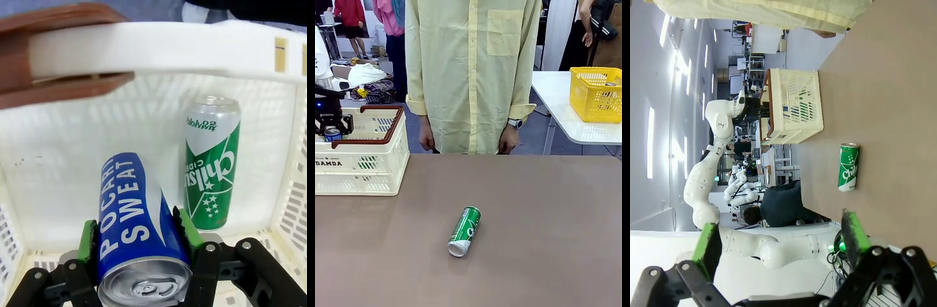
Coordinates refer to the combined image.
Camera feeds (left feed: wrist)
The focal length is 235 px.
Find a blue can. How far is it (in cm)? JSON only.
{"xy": [132, 221], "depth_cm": 11.7}
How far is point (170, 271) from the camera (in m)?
0.099
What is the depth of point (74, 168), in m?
0.256
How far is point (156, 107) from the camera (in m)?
0.231
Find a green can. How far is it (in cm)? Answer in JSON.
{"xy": [210, 171], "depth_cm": 20.5}
